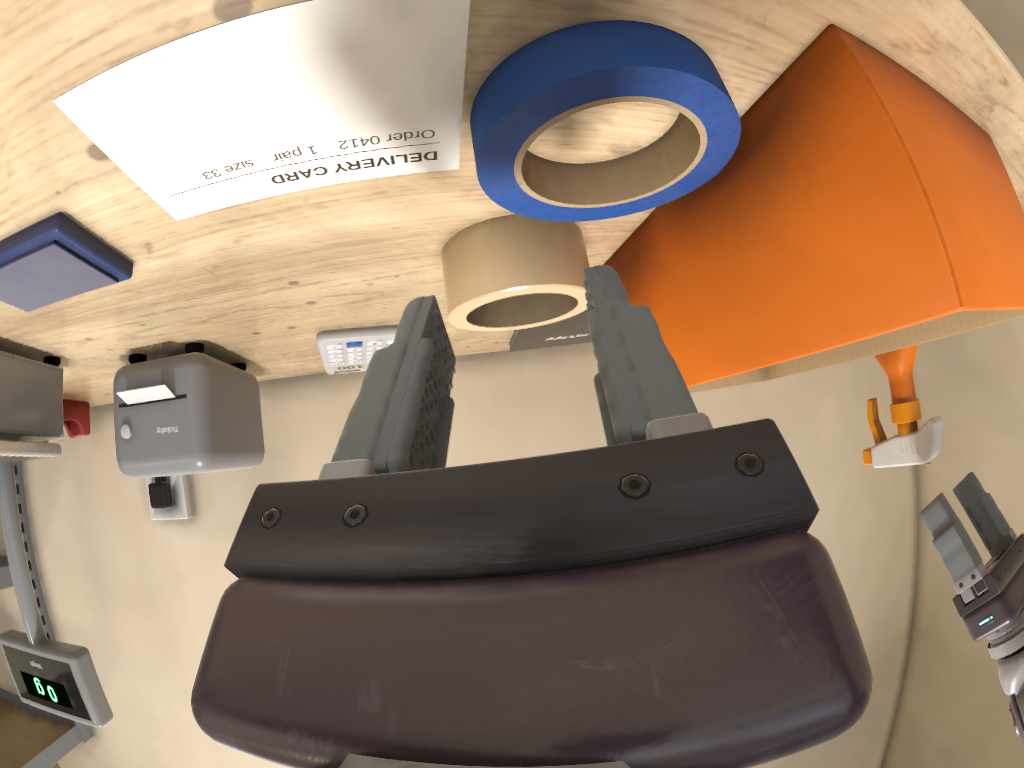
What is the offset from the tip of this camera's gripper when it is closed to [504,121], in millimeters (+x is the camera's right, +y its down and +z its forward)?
(-4, -66, -18)

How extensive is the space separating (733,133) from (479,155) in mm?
103

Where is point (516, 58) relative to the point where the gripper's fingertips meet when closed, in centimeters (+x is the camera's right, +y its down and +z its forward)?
(0.0, -8.8, -2.6)

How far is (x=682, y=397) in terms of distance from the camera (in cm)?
8.5

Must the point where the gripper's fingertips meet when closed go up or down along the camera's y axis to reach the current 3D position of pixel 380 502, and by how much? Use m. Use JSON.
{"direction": "down", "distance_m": 0.042}

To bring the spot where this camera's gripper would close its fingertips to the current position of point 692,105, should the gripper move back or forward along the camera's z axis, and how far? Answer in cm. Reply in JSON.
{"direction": "back", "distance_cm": 2.3}

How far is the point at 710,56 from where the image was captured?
128 mm

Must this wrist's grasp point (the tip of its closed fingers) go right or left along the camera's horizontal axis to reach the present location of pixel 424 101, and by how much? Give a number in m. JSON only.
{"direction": "left", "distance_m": 0.035}

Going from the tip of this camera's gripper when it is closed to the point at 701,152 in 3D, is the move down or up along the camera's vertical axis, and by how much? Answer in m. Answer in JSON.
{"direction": "up", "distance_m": 0.075}

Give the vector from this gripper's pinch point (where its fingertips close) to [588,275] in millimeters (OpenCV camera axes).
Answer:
(23, -10, -17)

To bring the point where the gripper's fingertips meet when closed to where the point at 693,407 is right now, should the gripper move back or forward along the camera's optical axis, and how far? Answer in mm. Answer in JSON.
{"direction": "back", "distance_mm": 69}

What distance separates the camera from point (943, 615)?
0.669 metres

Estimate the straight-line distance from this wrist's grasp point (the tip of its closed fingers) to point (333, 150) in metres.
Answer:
0.109

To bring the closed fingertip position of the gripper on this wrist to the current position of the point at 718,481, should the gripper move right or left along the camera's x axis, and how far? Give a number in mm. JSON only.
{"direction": "right", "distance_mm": 28}

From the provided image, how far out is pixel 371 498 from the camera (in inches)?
2.69

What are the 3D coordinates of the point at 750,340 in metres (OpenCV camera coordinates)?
(0.116, -0.021, 0.195)

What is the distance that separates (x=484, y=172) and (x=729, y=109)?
9.9cm

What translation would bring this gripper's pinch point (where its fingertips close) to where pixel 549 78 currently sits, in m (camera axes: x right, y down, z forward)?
(0.011, -0.073, -0.034)

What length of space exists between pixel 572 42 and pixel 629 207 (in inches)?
4.12

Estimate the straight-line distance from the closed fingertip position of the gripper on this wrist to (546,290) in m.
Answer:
0.112
